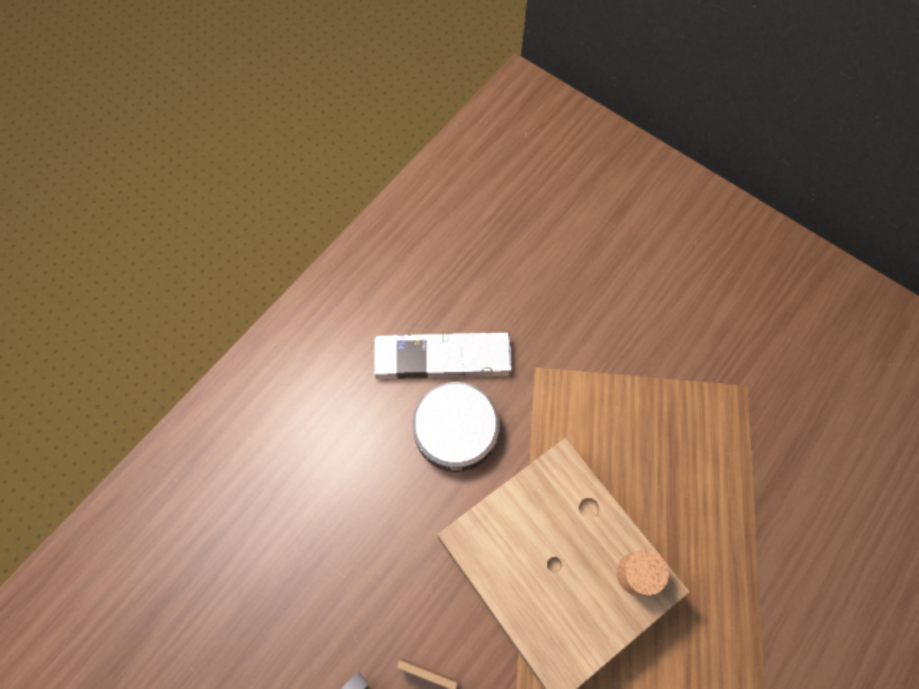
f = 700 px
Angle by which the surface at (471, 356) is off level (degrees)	0
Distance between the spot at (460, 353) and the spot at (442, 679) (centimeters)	30
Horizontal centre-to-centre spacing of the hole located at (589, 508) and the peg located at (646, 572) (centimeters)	7
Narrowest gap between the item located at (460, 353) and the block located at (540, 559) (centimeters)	9
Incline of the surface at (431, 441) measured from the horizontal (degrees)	1
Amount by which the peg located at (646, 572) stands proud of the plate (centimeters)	3
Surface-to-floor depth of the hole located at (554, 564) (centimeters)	1
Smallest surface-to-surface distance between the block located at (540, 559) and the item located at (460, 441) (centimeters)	3
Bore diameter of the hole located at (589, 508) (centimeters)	2
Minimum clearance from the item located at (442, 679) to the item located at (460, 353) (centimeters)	27
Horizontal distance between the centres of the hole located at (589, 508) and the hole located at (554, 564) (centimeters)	6
